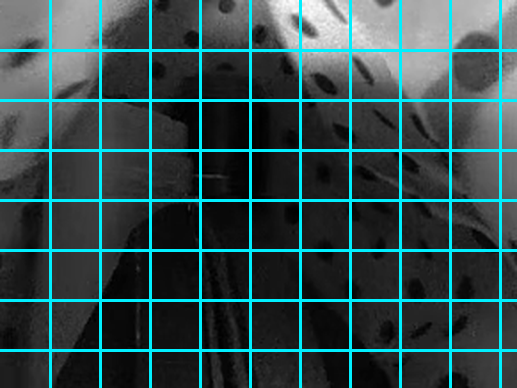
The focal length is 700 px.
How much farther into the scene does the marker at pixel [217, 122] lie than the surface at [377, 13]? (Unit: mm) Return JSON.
{"estimate_mm": 42}
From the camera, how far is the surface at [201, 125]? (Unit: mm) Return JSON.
{"estimate_mm": 118}
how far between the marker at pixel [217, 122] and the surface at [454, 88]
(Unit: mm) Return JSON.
{"estimate_mm": 56}
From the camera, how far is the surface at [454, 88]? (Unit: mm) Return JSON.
{"estimate_mm": 67}
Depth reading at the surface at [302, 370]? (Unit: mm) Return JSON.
{"estimate_mm": 66}
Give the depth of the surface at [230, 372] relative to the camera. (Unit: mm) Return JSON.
{"estimate_mm": 65}
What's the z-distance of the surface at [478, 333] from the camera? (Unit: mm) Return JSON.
{"estimate_mm": 96}
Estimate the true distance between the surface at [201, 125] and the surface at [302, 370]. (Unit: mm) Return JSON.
{"estimate_mm": 60}
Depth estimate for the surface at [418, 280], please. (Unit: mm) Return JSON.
{"estimate_mm": 110}
